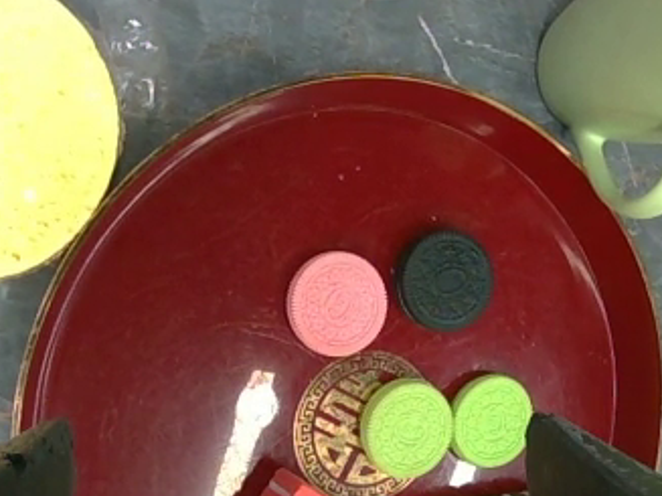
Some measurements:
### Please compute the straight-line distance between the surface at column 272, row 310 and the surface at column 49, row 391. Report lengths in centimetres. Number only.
9.6

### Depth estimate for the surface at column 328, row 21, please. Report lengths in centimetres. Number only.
34.8

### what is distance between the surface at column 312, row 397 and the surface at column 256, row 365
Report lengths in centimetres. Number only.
3.0

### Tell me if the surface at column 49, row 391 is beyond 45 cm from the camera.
no

